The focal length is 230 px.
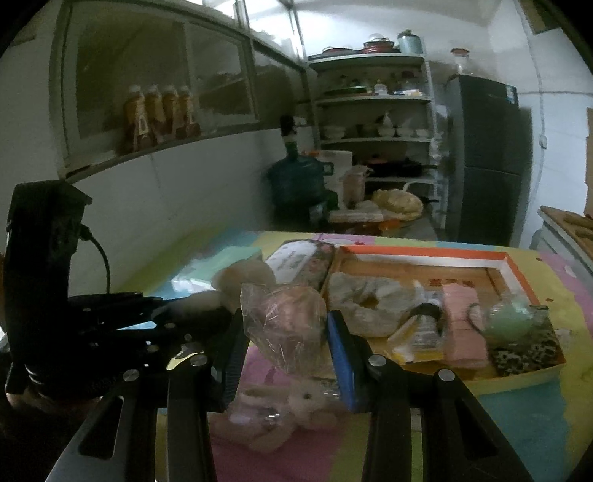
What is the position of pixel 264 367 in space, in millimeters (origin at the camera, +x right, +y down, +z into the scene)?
(-33, 132, 219)

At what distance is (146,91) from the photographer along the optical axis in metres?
0.428

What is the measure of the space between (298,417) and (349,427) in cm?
4.9

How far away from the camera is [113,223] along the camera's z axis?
40.5cm

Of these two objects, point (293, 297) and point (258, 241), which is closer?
point (293, 297)

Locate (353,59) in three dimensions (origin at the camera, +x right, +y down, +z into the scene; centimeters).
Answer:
(47.6, -151.3, 148.1)

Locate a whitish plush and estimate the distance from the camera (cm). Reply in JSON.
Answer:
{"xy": [367, 298], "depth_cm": 27.7}

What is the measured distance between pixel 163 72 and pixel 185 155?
32.1 centimetres

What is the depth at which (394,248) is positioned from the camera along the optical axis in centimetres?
34.0

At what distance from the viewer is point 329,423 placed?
14.6 centimetres

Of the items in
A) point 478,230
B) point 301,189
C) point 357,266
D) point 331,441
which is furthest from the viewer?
point 478,230

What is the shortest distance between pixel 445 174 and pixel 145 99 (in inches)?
86.48

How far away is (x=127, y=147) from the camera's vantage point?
440 millimetres

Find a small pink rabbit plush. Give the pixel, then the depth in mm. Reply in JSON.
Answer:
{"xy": [295, 407], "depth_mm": 147}

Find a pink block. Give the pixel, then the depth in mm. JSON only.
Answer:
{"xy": [464, 317], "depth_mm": 171}

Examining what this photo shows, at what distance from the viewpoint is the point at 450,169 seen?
5.611 ft

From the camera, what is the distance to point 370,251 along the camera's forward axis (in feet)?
1.158

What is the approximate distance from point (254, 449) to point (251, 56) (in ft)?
4.913

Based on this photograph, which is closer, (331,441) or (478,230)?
(331,441)

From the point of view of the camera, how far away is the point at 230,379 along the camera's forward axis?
7.1 cm

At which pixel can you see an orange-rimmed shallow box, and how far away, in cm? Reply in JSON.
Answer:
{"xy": [428, 256], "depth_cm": 32.4}
